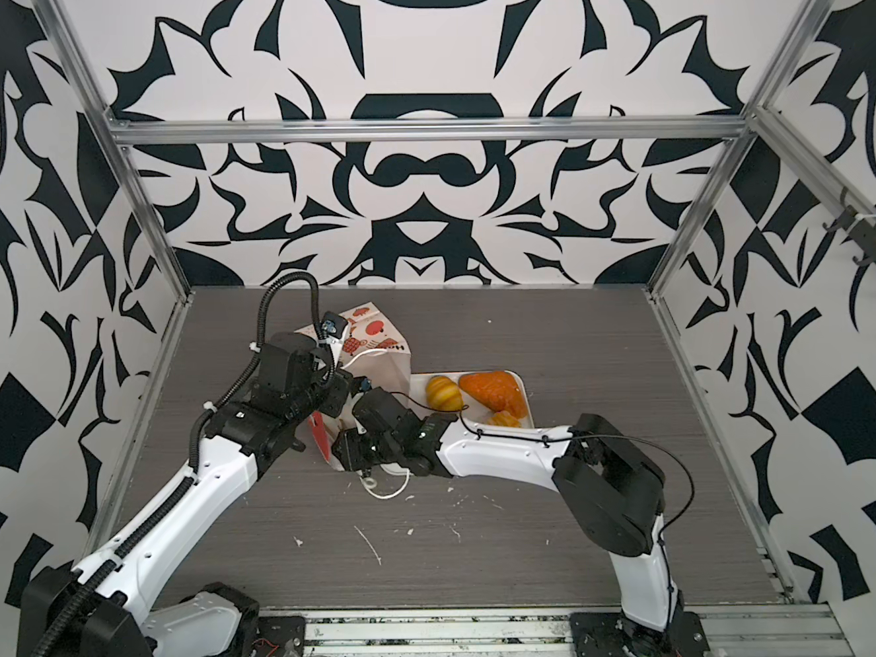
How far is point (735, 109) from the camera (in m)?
0.939
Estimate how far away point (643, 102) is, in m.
0.936
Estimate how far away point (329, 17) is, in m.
0.815
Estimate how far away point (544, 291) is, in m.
1.233
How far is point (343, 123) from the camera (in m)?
0.958
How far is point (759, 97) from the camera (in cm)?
89.9
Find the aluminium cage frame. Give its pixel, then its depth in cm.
(757, 127), 90.2 cm
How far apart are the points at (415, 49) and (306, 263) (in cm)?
54.0
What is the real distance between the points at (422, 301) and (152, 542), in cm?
89.5
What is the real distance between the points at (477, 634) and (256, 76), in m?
0.997
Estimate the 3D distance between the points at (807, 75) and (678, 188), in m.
0.273
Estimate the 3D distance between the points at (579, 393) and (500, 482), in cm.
27.7
